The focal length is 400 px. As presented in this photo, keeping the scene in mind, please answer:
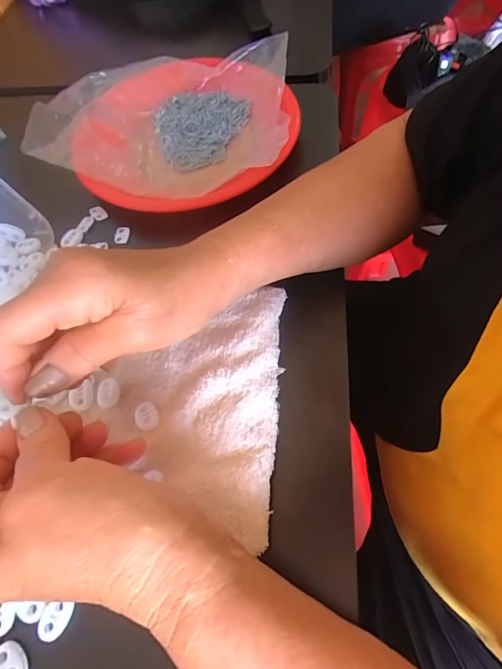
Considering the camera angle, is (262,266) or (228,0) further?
(228,0)

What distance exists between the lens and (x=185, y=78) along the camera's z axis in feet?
1.518

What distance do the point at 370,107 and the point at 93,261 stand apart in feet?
3.483

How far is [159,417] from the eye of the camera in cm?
27.7

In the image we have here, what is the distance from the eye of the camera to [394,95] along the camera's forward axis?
32.60 inches

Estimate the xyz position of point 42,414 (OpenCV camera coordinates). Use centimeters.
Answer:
(-10.6, 4.1, 21.9)

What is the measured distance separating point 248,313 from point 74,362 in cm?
12.5

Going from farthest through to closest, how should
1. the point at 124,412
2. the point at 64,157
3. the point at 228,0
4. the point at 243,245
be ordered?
the point at 228,0, the point at 64,157, the point at 124,412, the point at 243,245

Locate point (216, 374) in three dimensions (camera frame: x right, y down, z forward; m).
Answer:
(-0.023, 0.027, 0.280)

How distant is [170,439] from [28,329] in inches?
4.45

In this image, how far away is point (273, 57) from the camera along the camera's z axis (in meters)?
0.430

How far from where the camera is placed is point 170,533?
174mm

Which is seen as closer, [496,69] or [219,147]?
[496,69]

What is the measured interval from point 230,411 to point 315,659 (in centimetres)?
13.7

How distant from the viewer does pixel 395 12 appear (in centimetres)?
96.4

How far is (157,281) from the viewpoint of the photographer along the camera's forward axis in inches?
8.41

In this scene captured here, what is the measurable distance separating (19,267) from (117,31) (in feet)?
1.461

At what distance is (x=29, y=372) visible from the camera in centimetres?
22.2

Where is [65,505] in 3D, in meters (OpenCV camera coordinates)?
(-0.073, 0.068, 0.169)

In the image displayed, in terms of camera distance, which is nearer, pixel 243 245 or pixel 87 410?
pixel 243 245

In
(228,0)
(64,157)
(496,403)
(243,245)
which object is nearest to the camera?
(496,403)

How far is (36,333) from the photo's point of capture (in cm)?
20.6

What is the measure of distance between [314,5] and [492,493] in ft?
2.780
